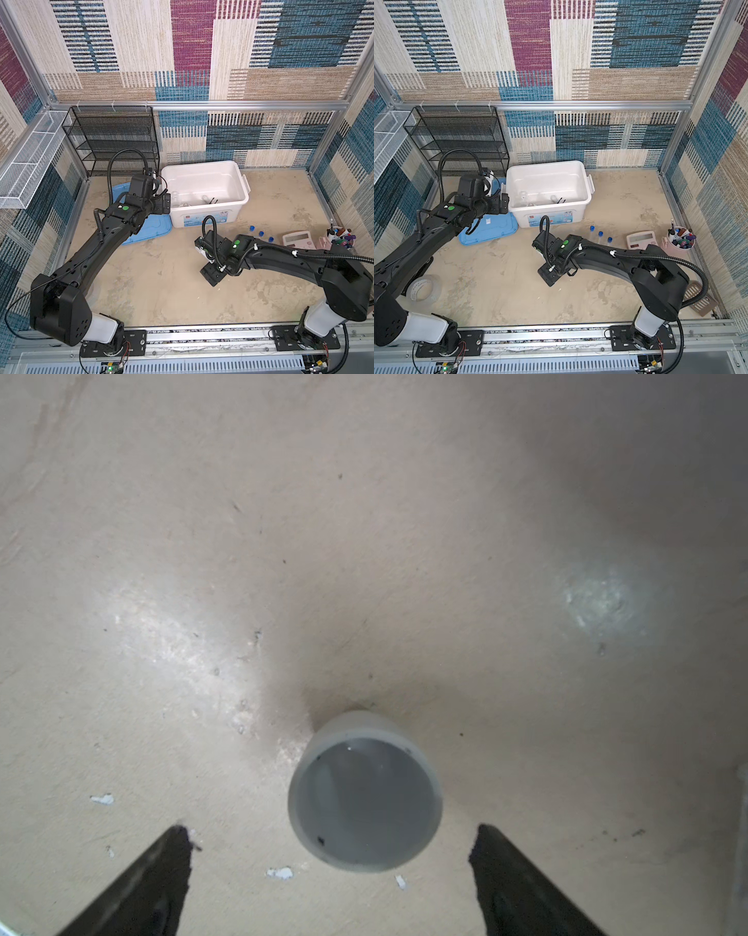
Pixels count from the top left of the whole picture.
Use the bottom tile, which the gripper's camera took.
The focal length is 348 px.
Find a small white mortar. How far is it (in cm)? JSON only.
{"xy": [366, 804], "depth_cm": 12.3}
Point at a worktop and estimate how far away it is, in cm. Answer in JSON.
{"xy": [111, 563], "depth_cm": 12.7}
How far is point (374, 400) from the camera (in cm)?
11.5
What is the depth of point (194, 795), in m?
0.14
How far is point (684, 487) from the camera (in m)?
0.12
